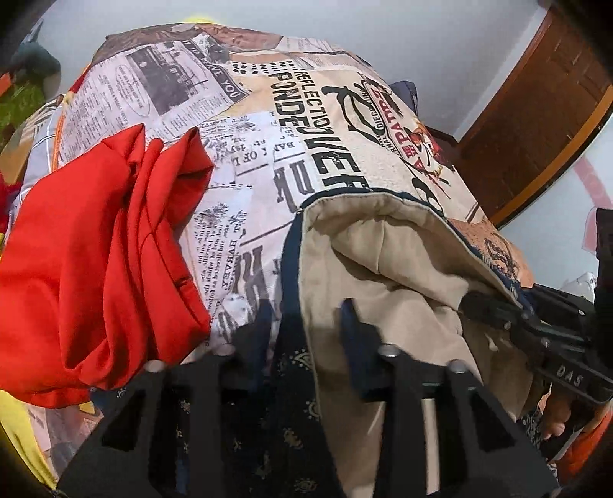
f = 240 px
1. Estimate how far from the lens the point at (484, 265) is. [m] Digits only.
0.123
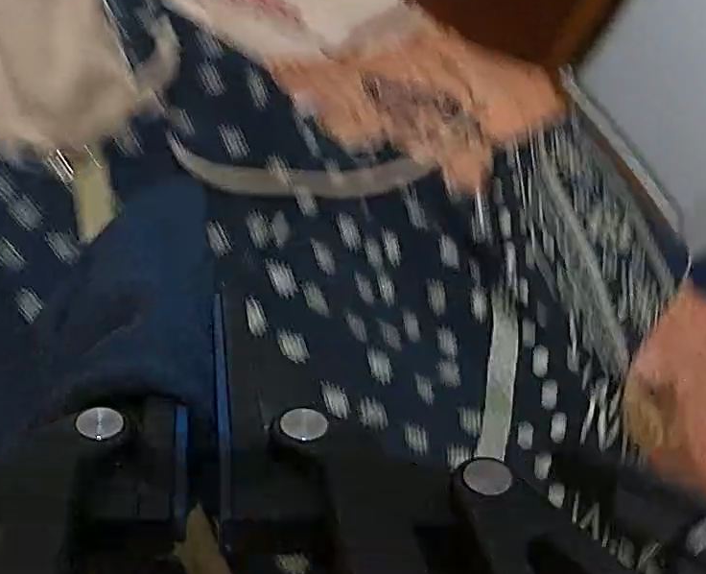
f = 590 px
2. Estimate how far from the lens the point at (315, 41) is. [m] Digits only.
0.393
